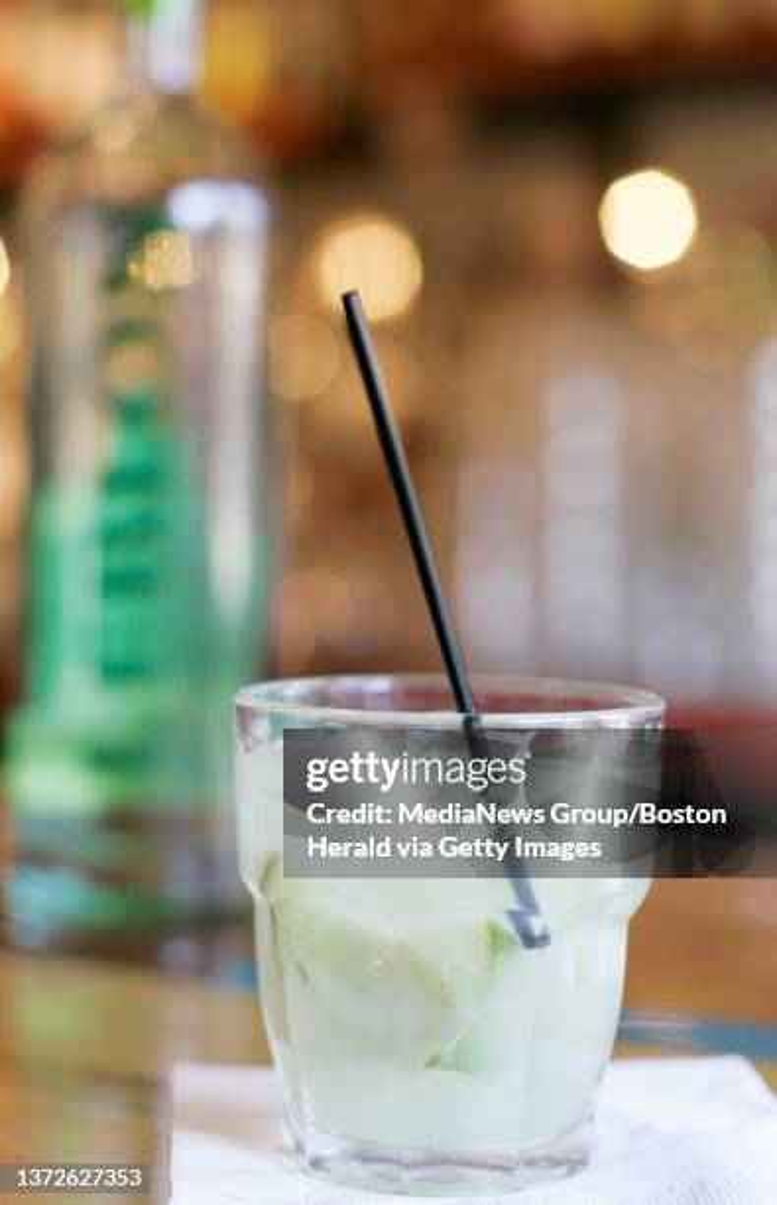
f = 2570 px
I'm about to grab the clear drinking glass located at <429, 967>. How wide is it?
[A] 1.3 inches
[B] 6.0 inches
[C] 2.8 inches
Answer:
C
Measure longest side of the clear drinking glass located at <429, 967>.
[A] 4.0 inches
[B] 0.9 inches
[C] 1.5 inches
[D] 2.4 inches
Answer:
A
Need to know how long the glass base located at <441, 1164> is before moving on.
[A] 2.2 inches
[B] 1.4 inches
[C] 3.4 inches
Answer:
A
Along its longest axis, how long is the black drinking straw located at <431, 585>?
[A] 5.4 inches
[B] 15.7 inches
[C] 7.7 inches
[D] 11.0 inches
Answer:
A
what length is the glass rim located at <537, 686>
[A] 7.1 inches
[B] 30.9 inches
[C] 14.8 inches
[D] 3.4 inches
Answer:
D
